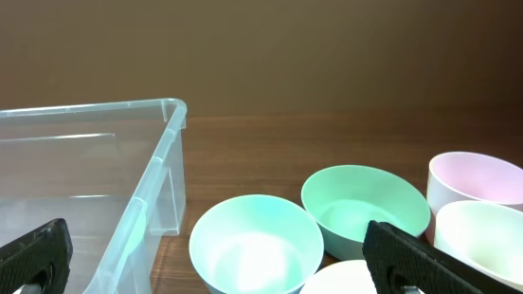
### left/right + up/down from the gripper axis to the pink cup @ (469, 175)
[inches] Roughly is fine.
Right 10 in; down 4 in

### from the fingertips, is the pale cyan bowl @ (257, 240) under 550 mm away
Yep

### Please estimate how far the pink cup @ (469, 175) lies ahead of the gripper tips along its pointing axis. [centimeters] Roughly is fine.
Approximately 18 cm

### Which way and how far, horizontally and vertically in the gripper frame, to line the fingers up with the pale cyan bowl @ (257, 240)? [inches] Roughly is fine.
Right 1 in; down 7 in

